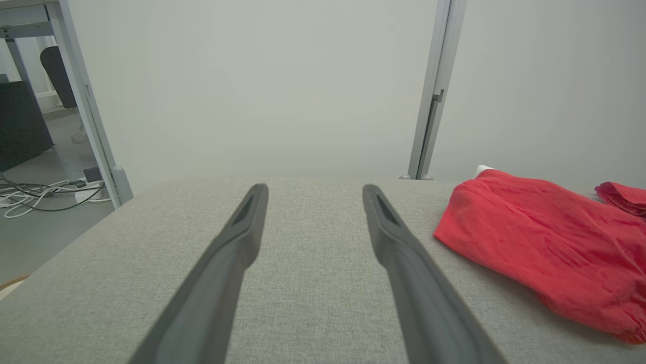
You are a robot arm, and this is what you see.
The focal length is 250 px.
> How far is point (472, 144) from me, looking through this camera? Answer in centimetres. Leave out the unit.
72.6
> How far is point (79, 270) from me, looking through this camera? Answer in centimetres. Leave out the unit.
27.0
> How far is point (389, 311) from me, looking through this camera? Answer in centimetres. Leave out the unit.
22.2
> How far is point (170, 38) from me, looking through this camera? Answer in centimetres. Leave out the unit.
63.7
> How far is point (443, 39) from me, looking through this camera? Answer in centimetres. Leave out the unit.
61.7
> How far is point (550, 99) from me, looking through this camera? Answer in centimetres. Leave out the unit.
65.7
